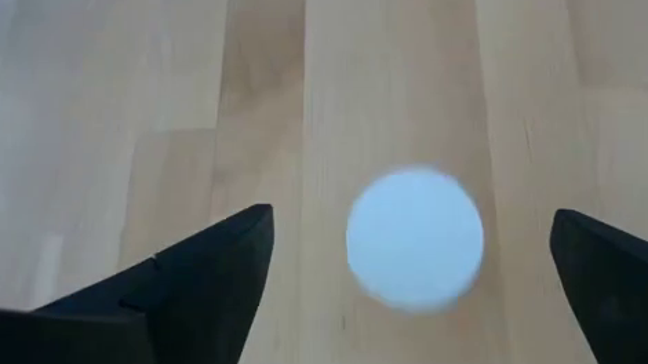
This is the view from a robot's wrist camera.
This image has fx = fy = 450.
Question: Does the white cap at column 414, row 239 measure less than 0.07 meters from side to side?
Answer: yes

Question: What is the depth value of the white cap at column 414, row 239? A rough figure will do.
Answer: 14 centimeters

